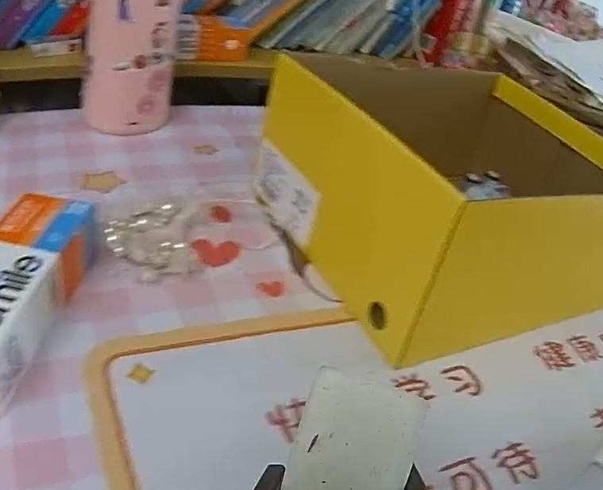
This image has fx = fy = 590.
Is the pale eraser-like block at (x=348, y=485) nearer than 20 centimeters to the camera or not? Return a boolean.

True

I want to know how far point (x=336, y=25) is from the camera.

About 72.2 centimeters

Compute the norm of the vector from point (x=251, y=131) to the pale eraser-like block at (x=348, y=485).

About 50.3 centimeters

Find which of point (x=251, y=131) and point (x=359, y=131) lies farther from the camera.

Point (x=251, y=131)

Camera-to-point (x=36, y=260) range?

About 30.5 centimeters

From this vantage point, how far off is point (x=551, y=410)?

About 34.1 centimeters

